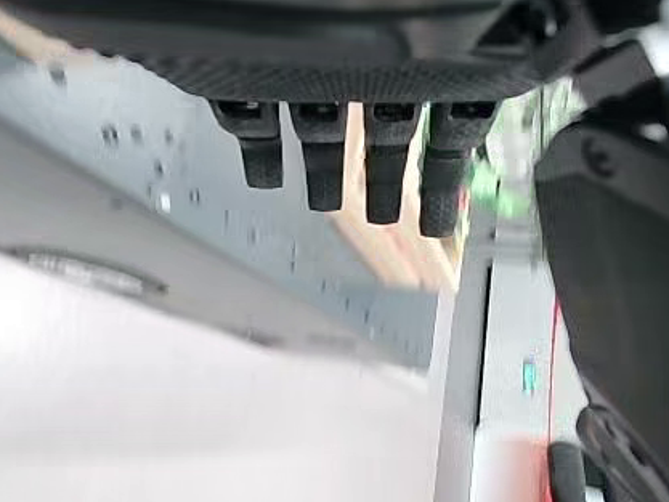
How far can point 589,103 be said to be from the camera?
0.067 meters

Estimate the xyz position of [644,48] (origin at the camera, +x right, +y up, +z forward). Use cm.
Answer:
(3.9, 2.6, 6.0)

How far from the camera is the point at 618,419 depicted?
0.085 m

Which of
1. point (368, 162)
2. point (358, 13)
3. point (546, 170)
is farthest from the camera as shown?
point (368, 162)

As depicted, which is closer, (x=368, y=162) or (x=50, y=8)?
(x=50, y=8)

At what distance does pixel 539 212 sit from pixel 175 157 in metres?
0.336

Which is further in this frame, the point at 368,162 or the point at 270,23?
the point at 368,162

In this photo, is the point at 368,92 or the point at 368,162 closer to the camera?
the point at 368,92

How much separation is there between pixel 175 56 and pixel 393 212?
117 mm

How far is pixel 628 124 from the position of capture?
0.065 m

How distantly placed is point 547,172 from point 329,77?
38 mm

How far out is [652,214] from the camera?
0.065 metres

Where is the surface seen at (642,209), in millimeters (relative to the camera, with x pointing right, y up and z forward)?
(43, 6, 66)

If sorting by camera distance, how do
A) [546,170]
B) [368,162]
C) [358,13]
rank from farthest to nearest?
1. [368,162]
2. [546,170]
3. [358,13]

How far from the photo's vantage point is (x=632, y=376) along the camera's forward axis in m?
0.079

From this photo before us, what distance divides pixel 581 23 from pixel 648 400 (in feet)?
0.195

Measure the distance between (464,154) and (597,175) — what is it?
0.069 metres

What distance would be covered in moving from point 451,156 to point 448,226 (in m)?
0.033

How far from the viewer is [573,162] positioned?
73 mm

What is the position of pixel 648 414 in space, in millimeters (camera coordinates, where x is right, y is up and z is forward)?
(52, -27, 78)

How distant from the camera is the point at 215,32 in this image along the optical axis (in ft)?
0.198

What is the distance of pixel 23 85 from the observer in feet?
0.904

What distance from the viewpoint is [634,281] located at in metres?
0.072
